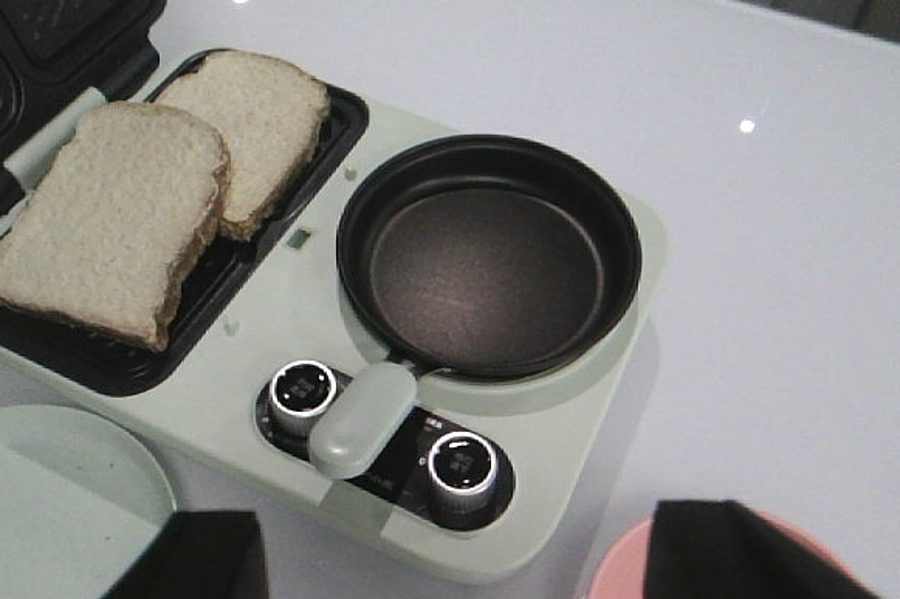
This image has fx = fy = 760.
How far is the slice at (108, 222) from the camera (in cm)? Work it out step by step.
Physical span: about 13.3 cm
Endpoints: (65, 323), (159, 107)
Span in the image = sqrt((159 - 65)^2 + (323 - 107)^2) = 236 px
Depth = focal length * physical span / span in the image = 760 * 13.3 / 236 = 42.8 cm
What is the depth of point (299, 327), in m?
0.400
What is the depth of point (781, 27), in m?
0.644
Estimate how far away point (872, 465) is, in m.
0.436
